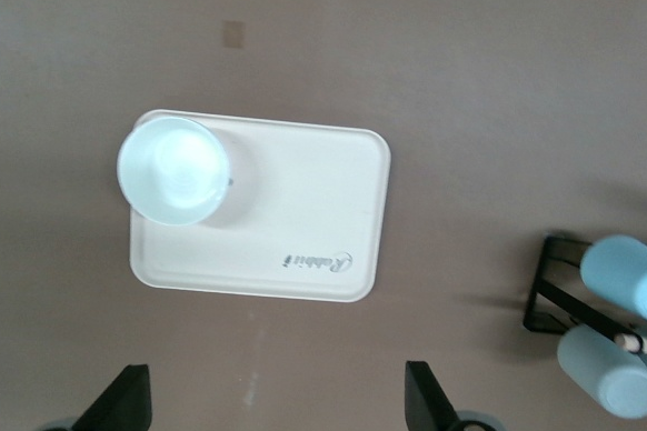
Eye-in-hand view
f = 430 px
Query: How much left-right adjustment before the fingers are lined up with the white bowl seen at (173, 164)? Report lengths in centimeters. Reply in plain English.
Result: Taken left-right from the claw, the white bowl seen at (173, 164) is located 14.6 cm to the left.
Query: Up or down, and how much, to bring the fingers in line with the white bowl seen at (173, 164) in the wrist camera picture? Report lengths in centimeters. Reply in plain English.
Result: The up/down offset of the white bowl seen at (173, 164) from the tool axis, in the tool frame, is 8.3 cm up.
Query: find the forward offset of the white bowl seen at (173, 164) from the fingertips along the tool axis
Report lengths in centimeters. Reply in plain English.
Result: The axial distance from the jaws to the white bowl seen at (173, 164) is 34.8 cm.
